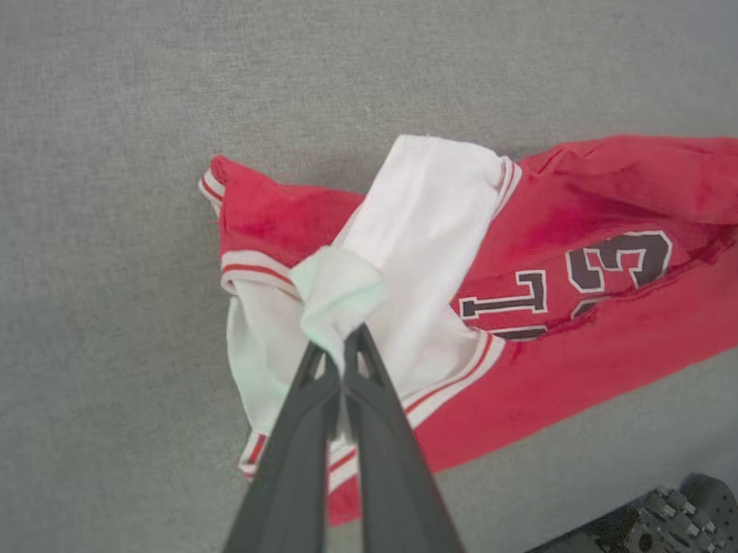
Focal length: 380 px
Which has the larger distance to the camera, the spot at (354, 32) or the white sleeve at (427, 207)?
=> spot at (354, 32)
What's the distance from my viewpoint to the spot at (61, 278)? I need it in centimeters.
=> 17.5
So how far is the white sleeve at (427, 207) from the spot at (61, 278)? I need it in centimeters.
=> 17.9
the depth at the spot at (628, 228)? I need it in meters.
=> 0.260
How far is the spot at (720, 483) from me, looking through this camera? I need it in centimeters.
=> 27.5
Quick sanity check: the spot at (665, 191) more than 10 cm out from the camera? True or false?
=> True.
